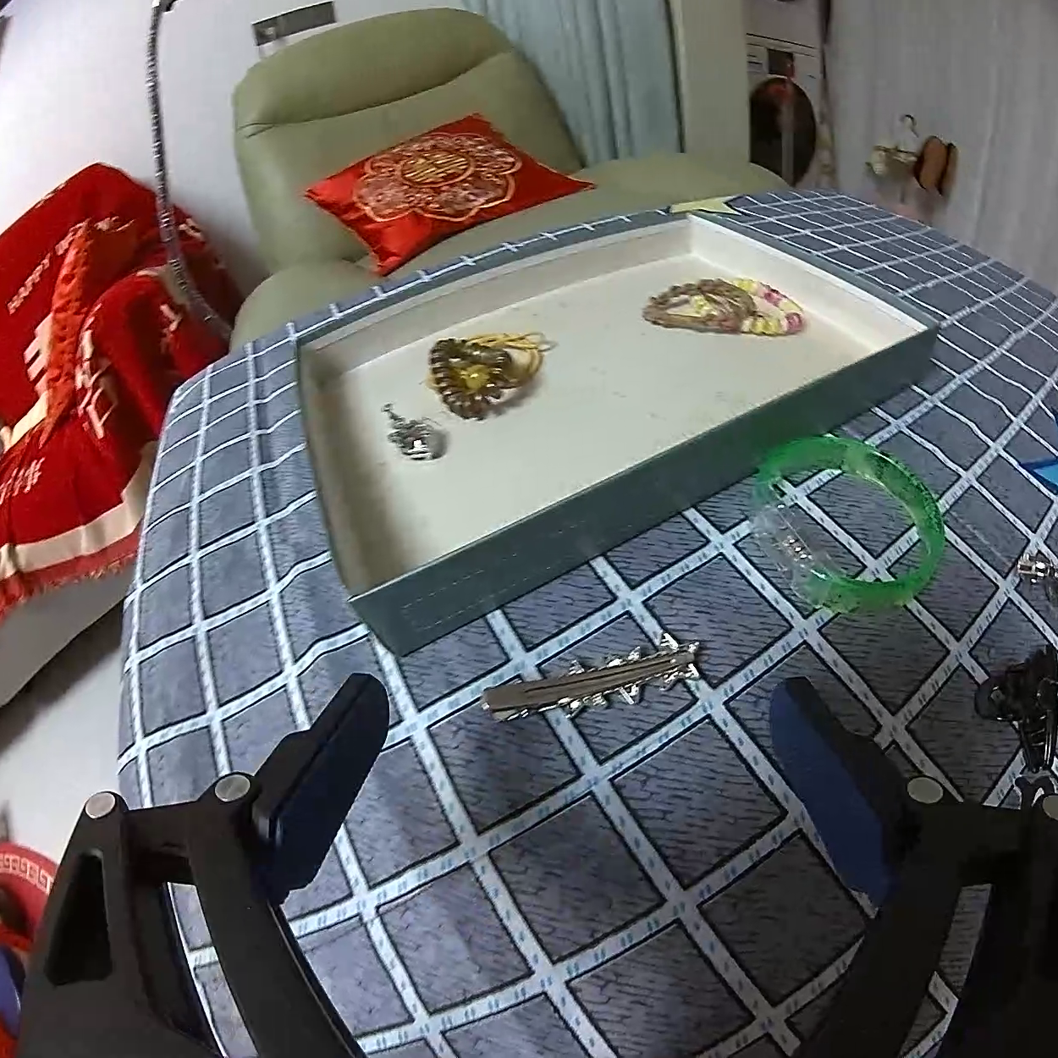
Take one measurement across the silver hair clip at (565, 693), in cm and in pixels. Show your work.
Real size ≈ 6.3 cm
Endpoints: (493, 717), (700, 651)
Size in the image = √((700 - 493)² + (717 - 651)²) = 217 px
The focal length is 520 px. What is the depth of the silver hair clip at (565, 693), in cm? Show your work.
Depth = focal length × real size / size in the image = 520 × 6.3 / 217 = 15.1 cm
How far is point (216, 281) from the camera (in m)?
0.962
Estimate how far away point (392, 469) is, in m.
0.216
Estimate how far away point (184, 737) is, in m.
0.144
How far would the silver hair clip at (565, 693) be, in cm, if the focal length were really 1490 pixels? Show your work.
Depth = focal length × real size / size in the image = 1490 × 6.3 / 217 = 43.3 cm
